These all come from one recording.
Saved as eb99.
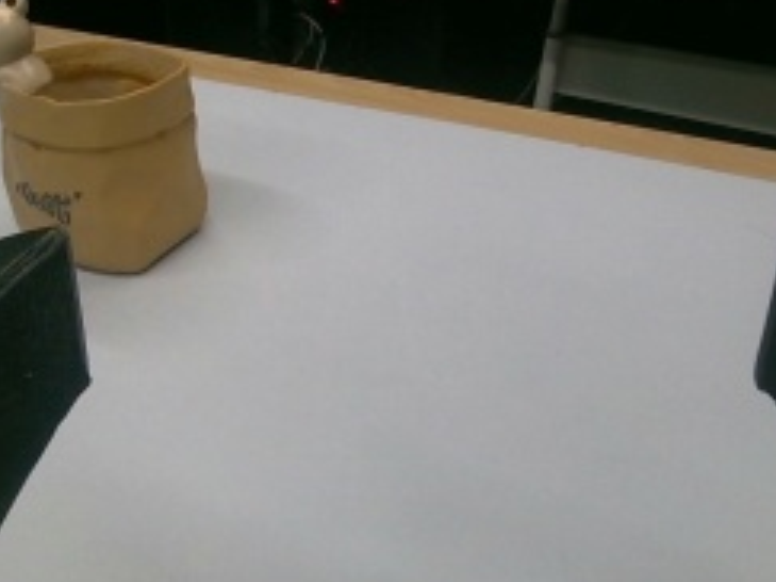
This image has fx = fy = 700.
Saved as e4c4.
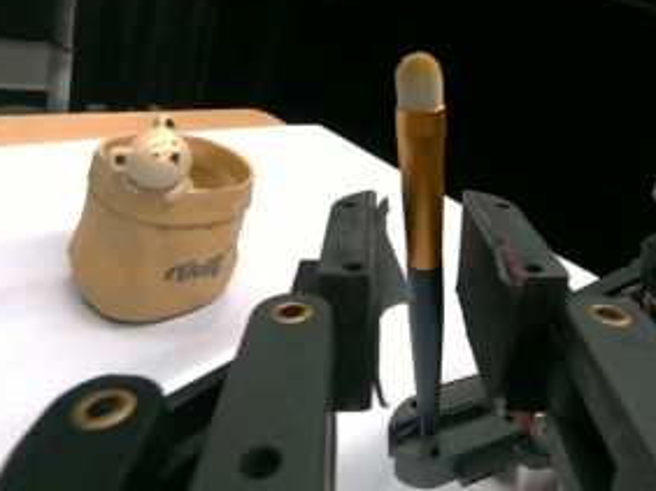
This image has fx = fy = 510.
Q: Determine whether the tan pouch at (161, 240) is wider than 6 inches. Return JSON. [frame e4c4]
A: {"result": false}
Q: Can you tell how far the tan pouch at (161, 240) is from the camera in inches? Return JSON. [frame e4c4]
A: {"result_in": 9.3}
